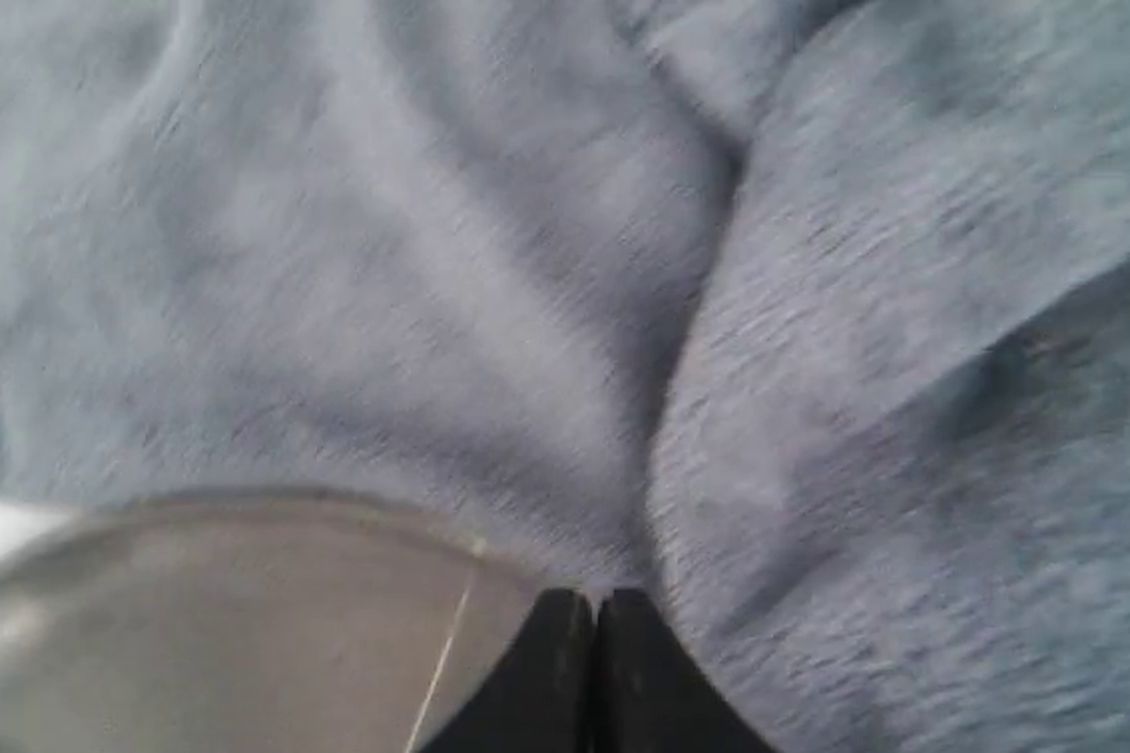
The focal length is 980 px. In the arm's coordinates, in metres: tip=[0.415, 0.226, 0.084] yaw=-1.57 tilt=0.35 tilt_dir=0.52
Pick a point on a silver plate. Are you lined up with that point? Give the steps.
Silver plate: at (180, 682)
Where the gripper would land: (654, 575)
Error right in the image ≈ -0.108 m
Error up in the image ≈ -0.030 m
Image right, in the arm's axes = (cos(yaw), sin(yaw)) = (cos(-1.57), sin(-1.57)) = (0.001, -1.000)
Image up, in the arm's axes = (-sin(yaw), cos(yaw)) = (1.000, 0.001)
Move = error right * image right + error up * image up = -0.108 * (0.001, -1.000) + (-0.030) * (1.000, 0.001) = (-0.030, 0.108) m
Goal = tip + move = (0.415, 0.226) + (-0.030, 0.108) = (0.385, 0.334) m
Length of the move = sqrt((-0.030)^2 + 0.108^2) = 0.112 m
Lined up (within 0.02 m)? 0.112 >= 0.02, so no
